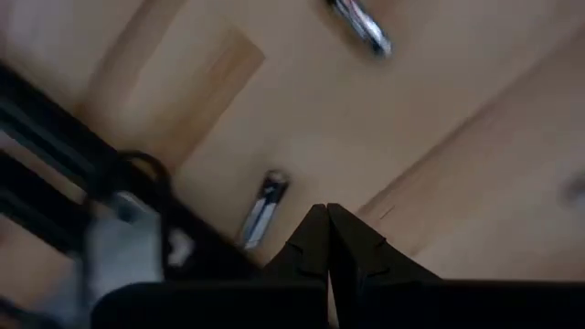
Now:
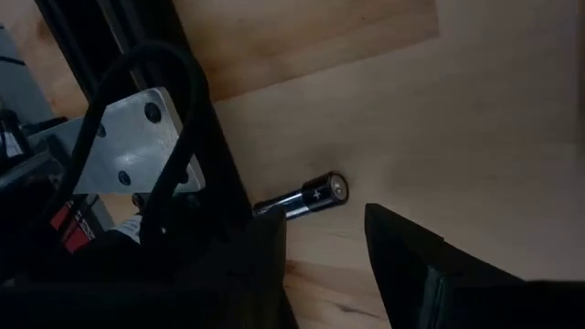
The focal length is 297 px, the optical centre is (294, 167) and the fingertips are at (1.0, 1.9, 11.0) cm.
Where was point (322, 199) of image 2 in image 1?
[276, 189]
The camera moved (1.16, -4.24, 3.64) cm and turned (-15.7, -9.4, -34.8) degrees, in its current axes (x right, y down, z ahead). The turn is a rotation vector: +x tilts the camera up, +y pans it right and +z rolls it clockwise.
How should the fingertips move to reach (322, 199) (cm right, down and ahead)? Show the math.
In image 1: (276, 189)
Lens distortion: small
Without the rotation = (276, 189) rotated by (15.7, 9.4, 34.8) degrees = (337, 112)
Disparity in y = 112 - 199 = -87 px
Pixels from centre = 112 - 167 = -55 px
Depth = (focal length * move down - pixels from centre * move ahead) / disparity = (297 * (-4.24) - (-55) * 3.64) / (-87) = (-1259.28 - (-200.2)) / (-87) = -1059.08 / (-87) = 12.2 cm
Right of the camera = (x - centre x) * depth / focal length = (322 - 294) * 12.2 / 297 = 1.2 cm
Down from the camera = (y - centre y) * depth / focal length = (199 - 167) * 12.2 / 297 = 1.3 cm
Offset = (right, down, depth) - fingertips = (1.2, 1.3, 12.2) - (1.0, 1.9, 11.0) = (0.2, -0.6, 1.2) cm
If I closed now, would that point be between the fingertips? maybe
